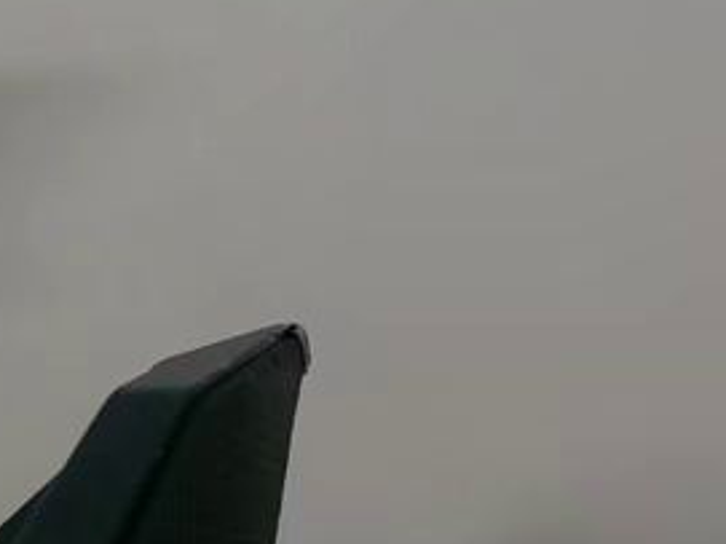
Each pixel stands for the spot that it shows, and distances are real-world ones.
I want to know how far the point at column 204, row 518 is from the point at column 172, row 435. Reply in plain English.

About 0.8 cm.

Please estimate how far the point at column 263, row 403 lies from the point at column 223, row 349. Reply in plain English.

~0.7 cm

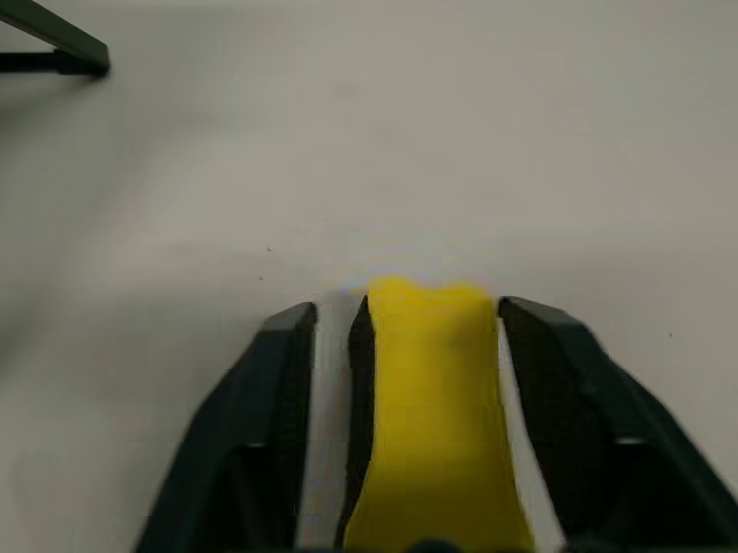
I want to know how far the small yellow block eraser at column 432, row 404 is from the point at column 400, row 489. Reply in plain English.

About 1.8 cm.

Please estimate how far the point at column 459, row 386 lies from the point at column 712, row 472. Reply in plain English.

~4.4 cm

